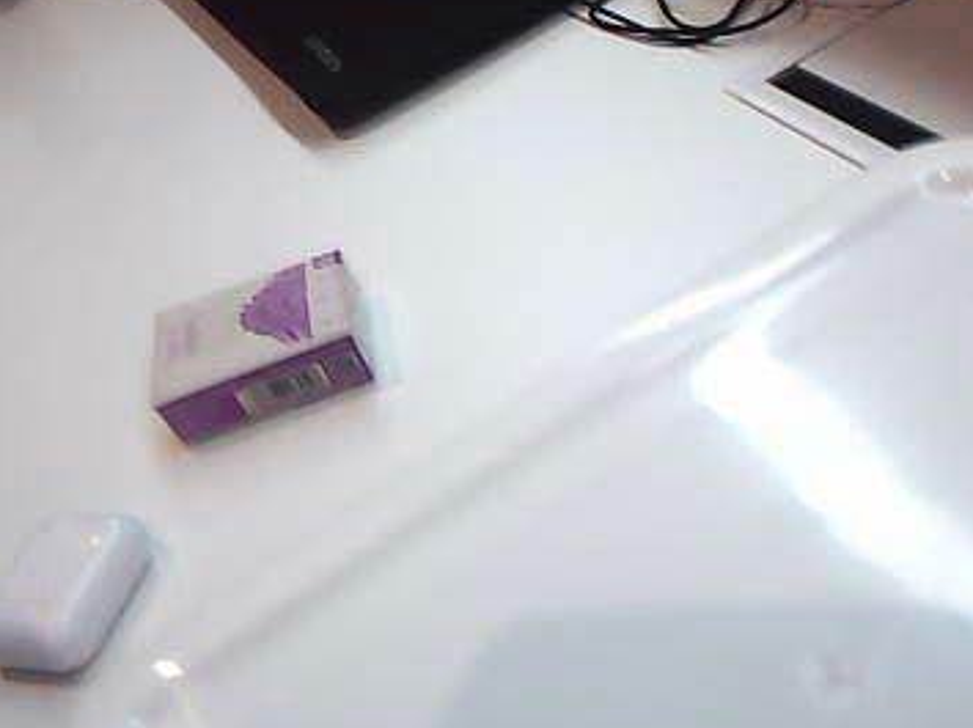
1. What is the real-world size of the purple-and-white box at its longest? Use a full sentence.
The length of the purple-and-white box is about 7.5 cm.
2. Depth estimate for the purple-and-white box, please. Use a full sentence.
In this image, the depth of the purple-and-white box is roughly 43.9 cm.
